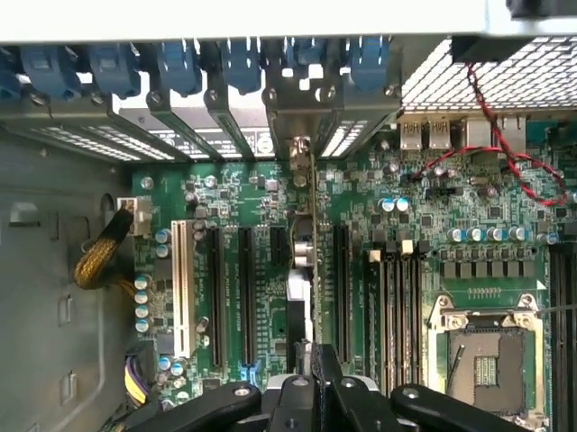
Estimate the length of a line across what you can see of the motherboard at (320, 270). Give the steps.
True size ~ 27.6 cm
Edges: (135, 258), (550, 286)
Apparent size = sqrt((550 - 135)**2 + (286 - 258)**2) = 416 px
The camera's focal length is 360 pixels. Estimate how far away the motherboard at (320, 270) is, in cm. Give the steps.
Distance from the camera = focal length * true size / apparent size = 360 * 27.6 / 416 = 23.9 cm
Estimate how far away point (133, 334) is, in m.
0.235
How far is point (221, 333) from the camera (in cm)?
23.3
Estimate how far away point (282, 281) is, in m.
0.234
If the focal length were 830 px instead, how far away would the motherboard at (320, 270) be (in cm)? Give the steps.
Distance from the camera = focal length * true size / apparent size = 830 * 27.6 / 416 = 55.1 cm
